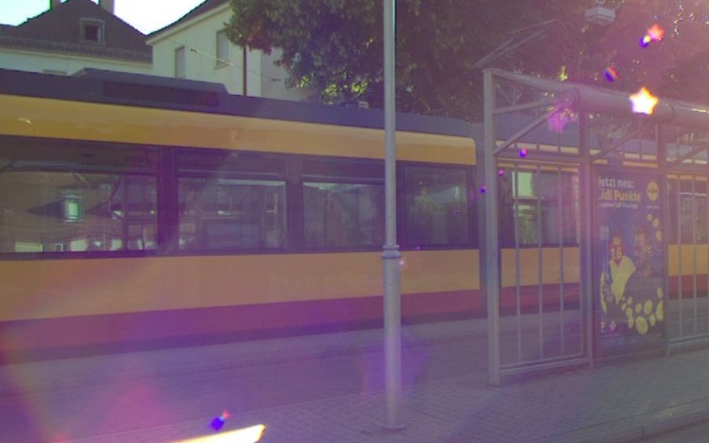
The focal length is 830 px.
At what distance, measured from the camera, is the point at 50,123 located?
31.8ft

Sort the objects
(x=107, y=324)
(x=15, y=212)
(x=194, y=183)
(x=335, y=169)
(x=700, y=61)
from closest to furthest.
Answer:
(x=15, y=212) → (x=107, y=324) → (x=194, y=183) → (x=335, y=169) → (x=700, y=61)

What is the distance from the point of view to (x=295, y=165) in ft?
46.4

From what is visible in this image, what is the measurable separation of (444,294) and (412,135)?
2.42 m

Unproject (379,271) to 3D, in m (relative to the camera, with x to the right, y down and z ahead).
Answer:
(0.38, 0.71, 12.19)

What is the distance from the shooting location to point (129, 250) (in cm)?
1013

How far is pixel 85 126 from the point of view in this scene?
32.6 ft

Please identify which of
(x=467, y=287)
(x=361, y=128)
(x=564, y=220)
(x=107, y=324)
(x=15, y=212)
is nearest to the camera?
(x=564, y=220)

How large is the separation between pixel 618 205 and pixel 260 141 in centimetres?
495

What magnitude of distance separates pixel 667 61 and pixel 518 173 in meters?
16.1

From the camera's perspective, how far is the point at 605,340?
8054mm

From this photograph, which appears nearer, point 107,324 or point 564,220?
point 564,220

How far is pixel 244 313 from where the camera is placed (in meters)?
11.0

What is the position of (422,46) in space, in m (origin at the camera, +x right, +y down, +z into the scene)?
(1.63, -3.95, 19.49)

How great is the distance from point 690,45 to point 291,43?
40.5ft

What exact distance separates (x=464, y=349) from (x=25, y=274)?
16.4 feet

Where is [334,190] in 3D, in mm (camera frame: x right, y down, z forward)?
(-319, -526, 14661)

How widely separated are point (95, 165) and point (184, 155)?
1314 mm

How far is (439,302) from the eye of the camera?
12.8 metres

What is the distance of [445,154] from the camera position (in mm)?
13025

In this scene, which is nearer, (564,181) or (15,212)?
(564,181)

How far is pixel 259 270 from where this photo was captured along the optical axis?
36.4 ft
